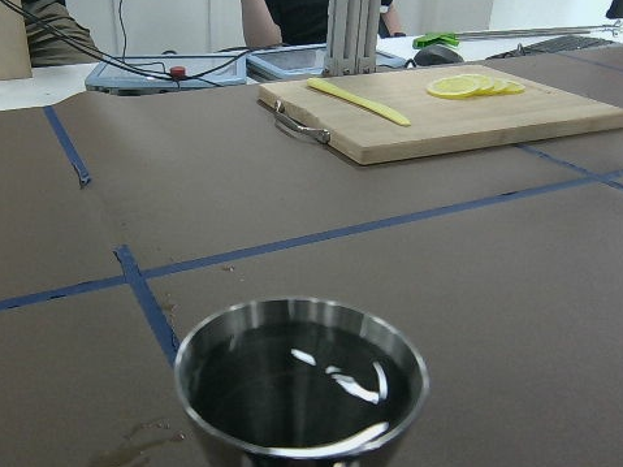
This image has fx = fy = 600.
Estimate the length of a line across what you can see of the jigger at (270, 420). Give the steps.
True size ≈ 5.4 cm
Edge pixels: (190, 420), (412, 420)
Size in the image = 412 − 190 = 222 px
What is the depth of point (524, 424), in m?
0.267
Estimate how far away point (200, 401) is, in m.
0.161
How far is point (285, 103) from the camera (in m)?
0.658
